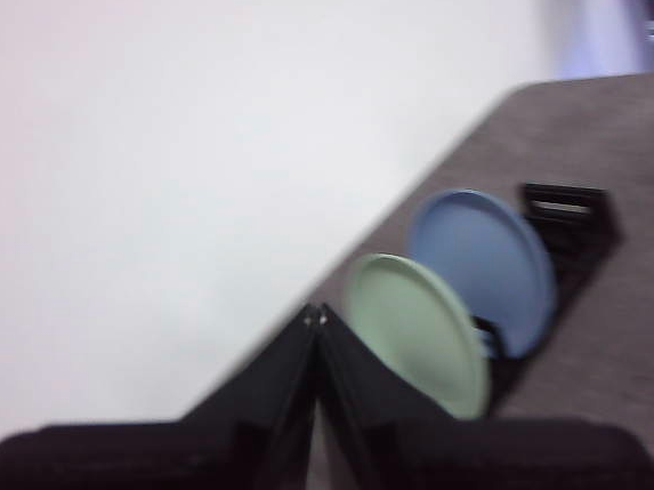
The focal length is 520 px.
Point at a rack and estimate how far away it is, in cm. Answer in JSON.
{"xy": [570, 222], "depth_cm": 66.2}
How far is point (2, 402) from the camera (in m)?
0.672
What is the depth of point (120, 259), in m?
0.730
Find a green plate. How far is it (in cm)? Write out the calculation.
Location: (421, 336)
Endpoints: (354, 262), (487, 396)
Size in pixels = sqrt((487 - 354)^2 + (396 - 262)^2) = 189 px
True size ≈ 19.5 cm
Distance = focal length * true size / size in pixels = 520 * 19.5 / 189 = 53.7 cm
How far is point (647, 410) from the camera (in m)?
0.473
